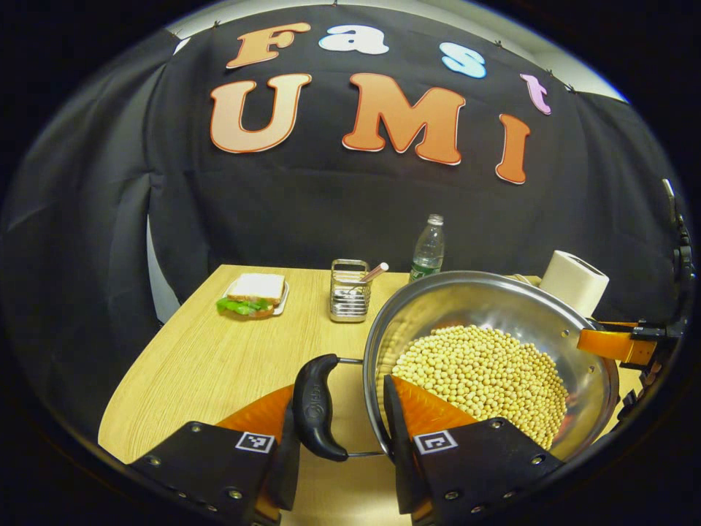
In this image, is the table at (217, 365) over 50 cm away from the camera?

no

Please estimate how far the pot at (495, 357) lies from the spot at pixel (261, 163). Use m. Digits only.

0.733

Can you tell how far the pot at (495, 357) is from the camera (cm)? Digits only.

20.4

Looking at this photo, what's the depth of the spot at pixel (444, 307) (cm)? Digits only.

24.1

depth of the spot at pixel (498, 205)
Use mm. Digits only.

689

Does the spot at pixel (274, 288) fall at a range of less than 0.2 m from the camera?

no

